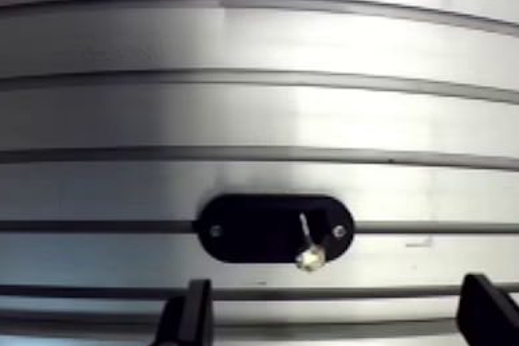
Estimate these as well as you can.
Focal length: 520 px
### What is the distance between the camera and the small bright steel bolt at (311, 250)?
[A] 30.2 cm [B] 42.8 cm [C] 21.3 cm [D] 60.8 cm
[A]

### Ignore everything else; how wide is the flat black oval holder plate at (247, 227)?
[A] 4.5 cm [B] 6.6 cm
[A]

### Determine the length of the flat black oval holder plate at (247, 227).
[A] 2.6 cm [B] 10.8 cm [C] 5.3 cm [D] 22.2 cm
[B]

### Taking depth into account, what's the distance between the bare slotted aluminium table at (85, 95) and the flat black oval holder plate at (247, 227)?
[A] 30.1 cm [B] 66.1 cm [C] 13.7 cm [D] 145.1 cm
[C]

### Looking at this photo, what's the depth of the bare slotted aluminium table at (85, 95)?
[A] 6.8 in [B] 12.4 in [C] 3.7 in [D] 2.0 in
[B]

